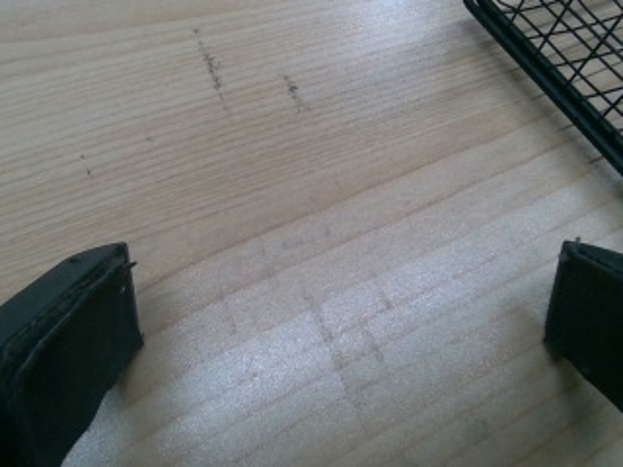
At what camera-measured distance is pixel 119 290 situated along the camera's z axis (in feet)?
0.245

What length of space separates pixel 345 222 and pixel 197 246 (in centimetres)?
3.8

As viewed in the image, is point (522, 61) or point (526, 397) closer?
point (526, 397)

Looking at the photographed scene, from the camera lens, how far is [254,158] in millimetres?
116

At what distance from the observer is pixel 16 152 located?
11.4 cm

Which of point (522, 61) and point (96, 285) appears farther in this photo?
point (522, 61)

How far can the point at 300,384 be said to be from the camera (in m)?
0.090

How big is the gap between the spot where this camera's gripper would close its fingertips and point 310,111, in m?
0.044

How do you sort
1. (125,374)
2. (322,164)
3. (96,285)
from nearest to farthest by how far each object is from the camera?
(96,285) < (125,374) < (322,164)

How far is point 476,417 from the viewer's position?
8.8cm

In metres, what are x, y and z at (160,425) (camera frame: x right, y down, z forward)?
(-0.031, 0.040, 0.085)

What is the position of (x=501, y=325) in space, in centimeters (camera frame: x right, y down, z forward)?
(4.3, 2.1, 9.7)

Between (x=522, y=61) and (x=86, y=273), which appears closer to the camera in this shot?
(x=86, y=273)

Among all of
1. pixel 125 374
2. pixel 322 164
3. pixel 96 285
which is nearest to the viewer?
pixel 96 285

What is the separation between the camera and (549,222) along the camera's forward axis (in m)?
0.110

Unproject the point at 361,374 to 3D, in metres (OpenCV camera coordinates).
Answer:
(0.011, 0.030, 0.091)

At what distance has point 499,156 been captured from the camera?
0.119 metres

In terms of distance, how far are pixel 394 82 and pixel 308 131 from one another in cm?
3.3

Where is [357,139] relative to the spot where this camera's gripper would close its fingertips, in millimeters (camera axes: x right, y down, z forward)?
(7, -33, 7)

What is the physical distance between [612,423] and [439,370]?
0.118 ft

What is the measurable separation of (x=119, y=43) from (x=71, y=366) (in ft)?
0.373

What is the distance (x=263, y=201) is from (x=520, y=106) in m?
0.082

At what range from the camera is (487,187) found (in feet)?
0.374

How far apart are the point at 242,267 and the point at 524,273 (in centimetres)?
6.8

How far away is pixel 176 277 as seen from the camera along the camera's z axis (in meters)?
0.100

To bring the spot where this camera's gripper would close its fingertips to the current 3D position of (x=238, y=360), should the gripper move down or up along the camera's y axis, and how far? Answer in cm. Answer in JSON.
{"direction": "down", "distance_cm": 2.1}

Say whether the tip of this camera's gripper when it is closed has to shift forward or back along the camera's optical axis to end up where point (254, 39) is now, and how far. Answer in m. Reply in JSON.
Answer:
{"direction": "forward", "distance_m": 0.024}
